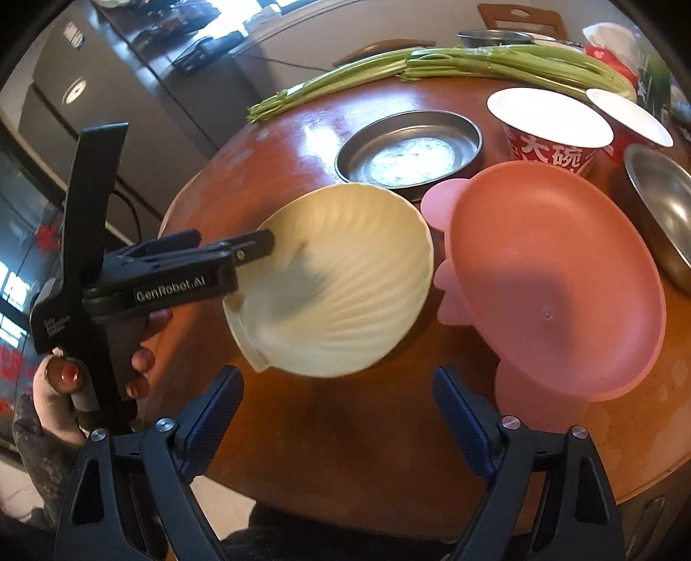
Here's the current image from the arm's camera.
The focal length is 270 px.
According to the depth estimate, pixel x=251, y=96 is 39 inches from the camera.
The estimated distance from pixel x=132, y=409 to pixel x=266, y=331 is 5 inches.
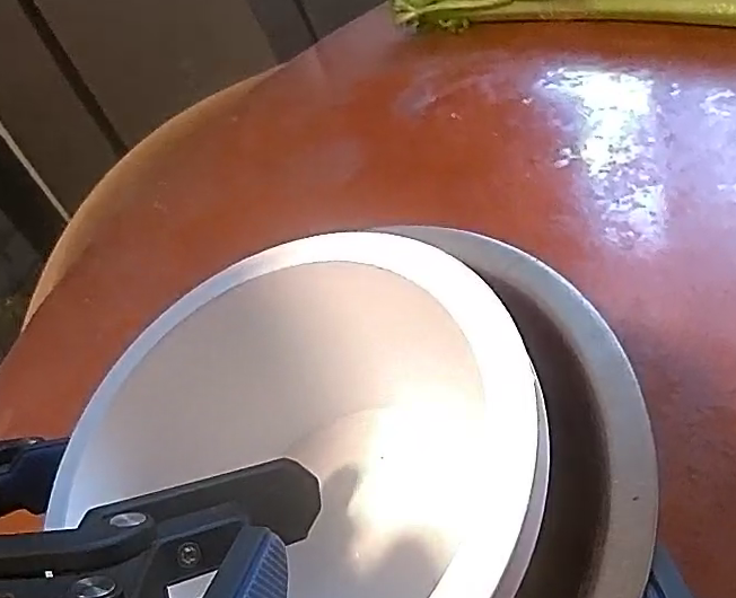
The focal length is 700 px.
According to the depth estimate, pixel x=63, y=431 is 13 inches from the camera.
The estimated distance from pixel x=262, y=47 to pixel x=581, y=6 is 21 inches.
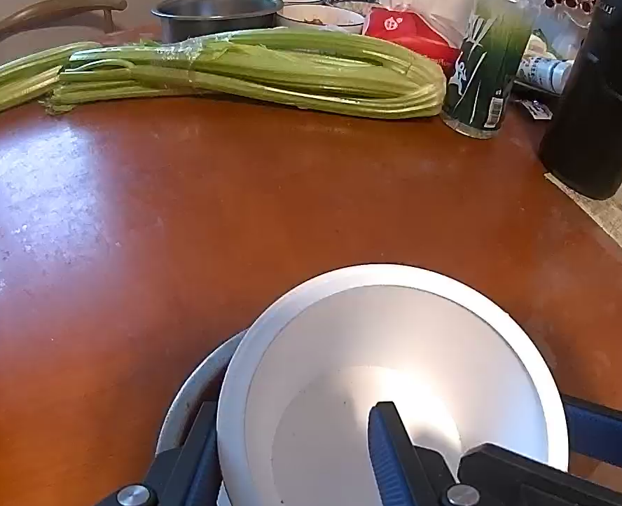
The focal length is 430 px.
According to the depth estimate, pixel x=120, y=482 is 6 inches from the camera.
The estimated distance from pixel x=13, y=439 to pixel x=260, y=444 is 6 inches.
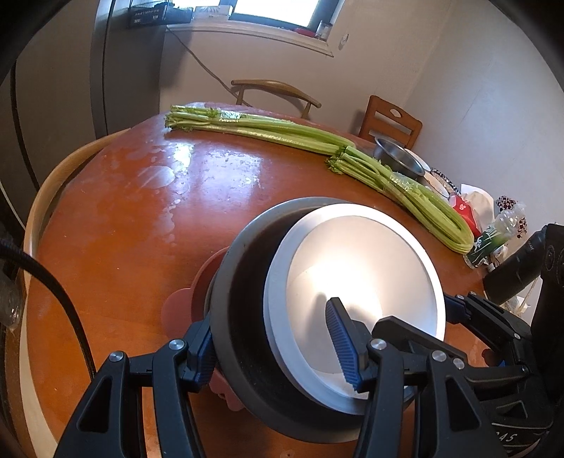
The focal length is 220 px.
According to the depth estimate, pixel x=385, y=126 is 39 inches from the camera.
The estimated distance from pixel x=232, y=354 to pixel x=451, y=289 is 17 inches.
